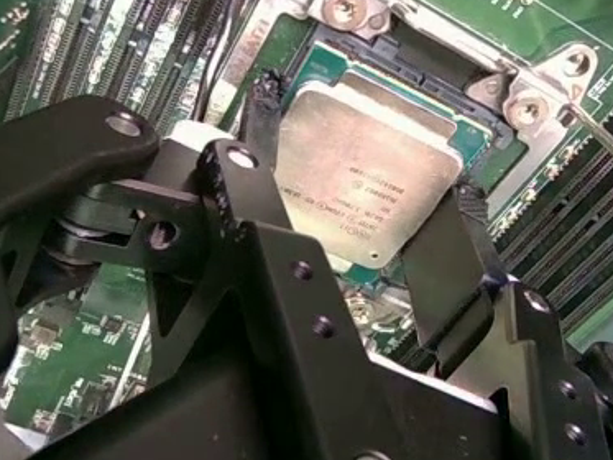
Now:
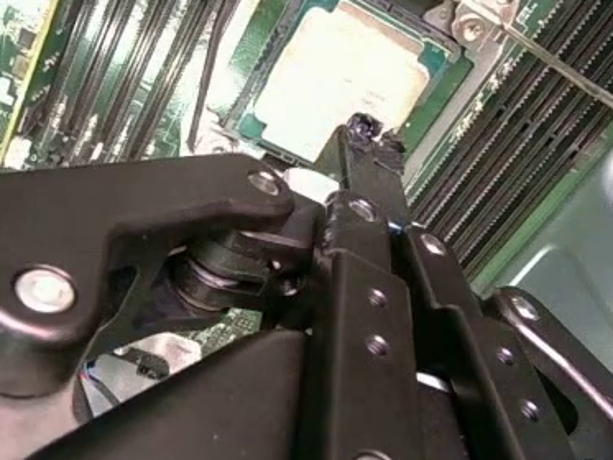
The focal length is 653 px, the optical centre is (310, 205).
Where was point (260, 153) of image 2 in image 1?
hidden
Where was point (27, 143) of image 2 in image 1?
out of view
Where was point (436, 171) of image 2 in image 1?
hidden
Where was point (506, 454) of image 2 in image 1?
on the gripper
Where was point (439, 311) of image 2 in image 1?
on the gripper
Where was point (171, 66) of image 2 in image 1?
hidden
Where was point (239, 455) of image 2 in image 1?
on the gripper
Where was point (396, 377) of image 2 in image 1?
on the gripper
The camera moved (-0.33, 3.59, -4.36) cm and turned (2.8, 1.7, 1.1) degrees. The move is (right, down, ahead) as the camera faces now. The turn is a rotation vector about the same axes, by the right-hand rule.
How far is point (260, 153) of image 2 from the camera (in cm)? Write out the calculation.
Match in image 1: hidden, so can't triangulate
Depth by eye: about 20.7 cm
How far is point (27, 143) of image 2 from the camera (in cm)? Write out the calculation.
Match in image 1: out of view, so can't triangulate
Depth by eye: about 19.0 cm
